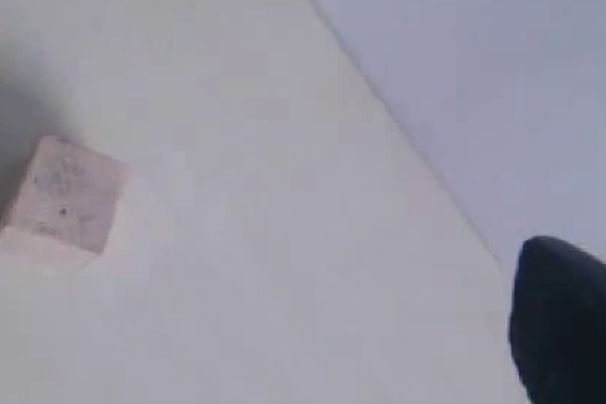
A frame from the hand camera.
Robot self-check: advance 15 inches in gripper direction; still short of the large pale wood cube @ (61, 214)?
no
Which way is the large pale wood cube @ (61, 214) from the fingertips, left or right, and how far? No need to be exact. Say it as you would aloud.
left three inches
